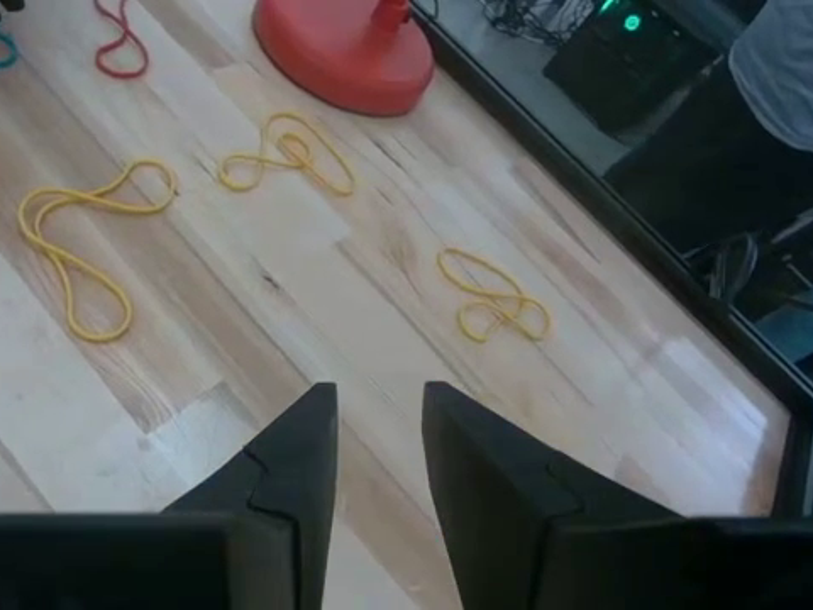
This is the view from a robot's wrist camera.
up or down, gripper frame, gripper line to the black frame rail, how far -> Down 7.4 in.
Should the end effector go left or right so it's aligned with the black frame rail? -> Right.
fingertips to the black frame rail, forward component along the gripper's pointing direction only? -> 8.8 in.
